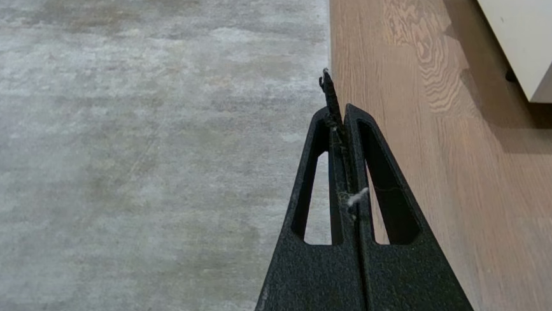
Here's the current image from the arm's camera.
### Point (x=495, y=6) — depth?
111.6 centimetres.

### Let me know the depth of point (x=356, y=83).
116.4 centimetres.

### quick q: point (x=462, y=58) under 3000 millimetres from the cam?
Yes.

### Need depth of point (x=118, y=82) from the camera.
118.2 centimetres.

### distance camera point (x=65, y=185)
96.2 centimetres.

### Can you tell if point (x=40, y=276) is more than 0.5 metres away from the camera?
Yes.

